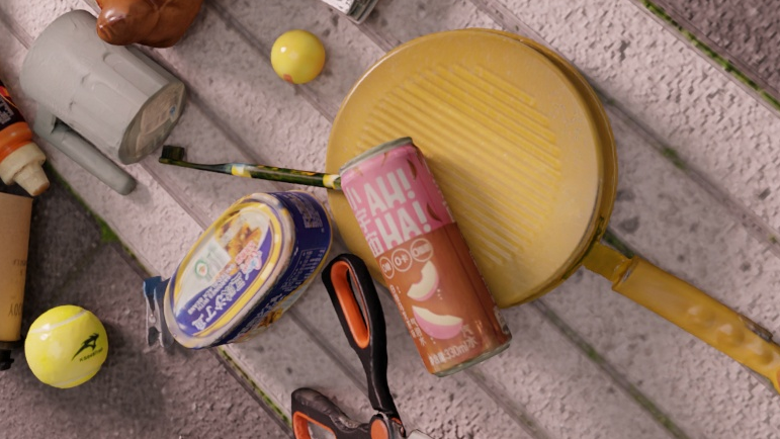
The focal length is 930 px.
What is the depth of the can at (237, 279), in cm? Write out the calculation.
Edge pixels: (175, 341), (317, 199)
Actual size across the view ≈ 14.8 cm
Size in the image = √((317 − 175)² + (341 − 199)²) = 201 px
Depth = focal length × actual size ÷ size in the image = 930 × 14.8 ÷ 201 = 68.5 cm
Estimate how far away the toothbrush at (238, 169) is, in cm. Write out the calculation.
Edge pixels: (161, 152), (340, 186)
Actual size across the view ≈ 13.6 cm
Size in the image = √((340 − 161)² + (186 − 152)²) = 182 px
Depth = focal length × actual size ÷ size in the image = 930 × 13.6 ÷ 182 = 69.5 cm
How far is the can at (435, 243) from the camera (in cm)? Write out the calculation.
Edge pixels: (371, 148), (473, 364)
Actual size across the view ≈ 15.4 cm
Size in the image = √((473 − 371)² + (364 − 148)²) = 239 px
Depth = focal length × actual size ÷ size in the image = 930 × 15.4 ÷ 239 = 59.9 cm
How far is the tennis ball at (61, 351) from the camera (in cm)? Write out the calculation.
Edge pixels: (24, 346), (109, 346)
Actual size across the view ≈ 6.9 cm
Size in the image = 109 − 24 = 85 px
Depth = focal length × actual size ÷ size in the image = 930 × 6.9 ÷ 85 = 75.5 cm
